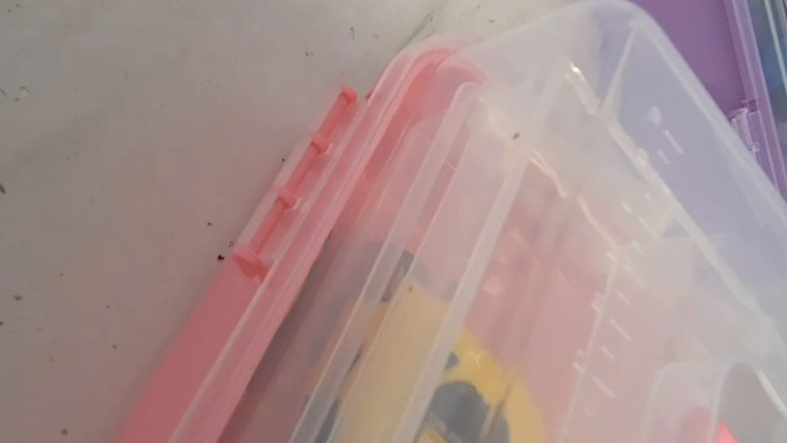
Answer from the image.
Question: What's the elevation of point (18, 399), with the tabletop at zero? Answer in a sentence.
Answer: Relative to the tabletop, the height of point (18, 399) is 0.0 in.

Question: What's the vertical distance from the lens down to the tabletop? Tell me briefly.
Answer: The camera is 7.4 in above the tabletop.

